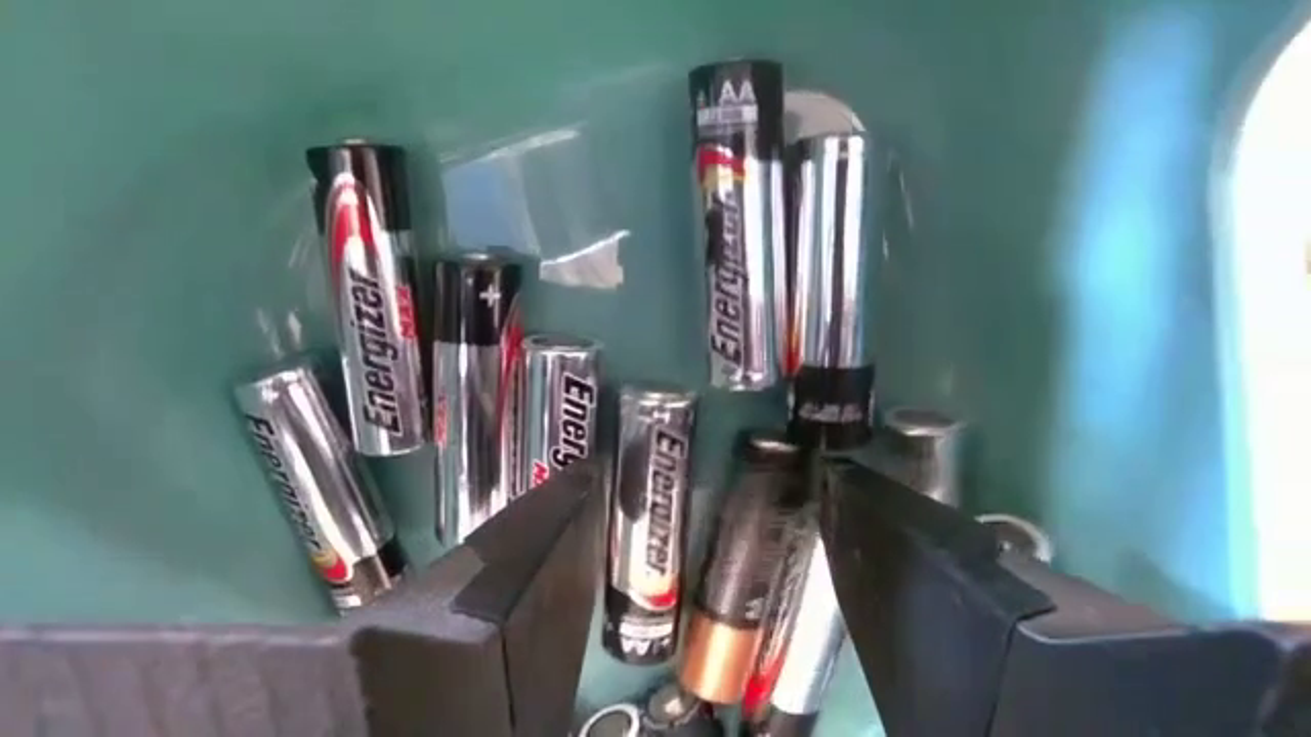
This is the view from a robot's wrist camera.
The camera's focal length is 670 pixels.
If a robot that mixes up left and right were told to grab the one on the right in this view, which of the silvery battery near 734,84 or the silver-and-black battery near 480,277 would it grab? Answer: the silver-and-black battery
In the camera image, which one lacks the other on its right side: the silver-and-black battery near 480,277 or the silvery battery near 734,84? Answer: the silvery battery
